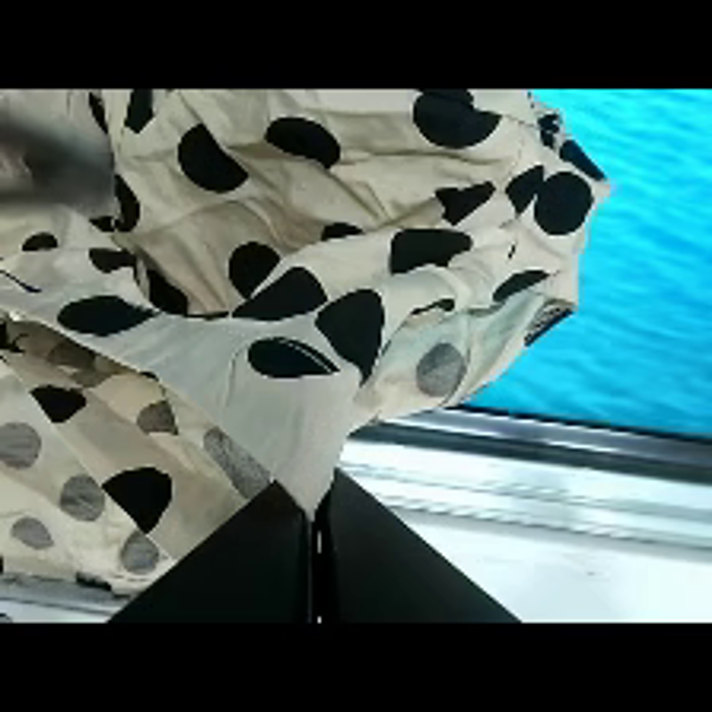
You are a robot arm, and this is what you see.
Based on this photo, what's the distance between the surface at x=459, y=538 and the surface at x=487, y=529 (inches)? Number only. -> 0.7
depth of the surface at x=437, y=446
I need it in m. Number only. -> 0.411
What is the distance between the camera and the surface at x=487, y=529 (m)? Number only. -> 0.420
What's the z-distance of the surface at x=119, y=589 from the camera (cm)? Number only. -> 45.4
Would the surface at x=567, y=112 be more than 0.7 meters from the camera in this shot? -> no
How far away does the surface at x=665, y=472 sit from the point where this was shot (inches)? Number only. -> 15.7
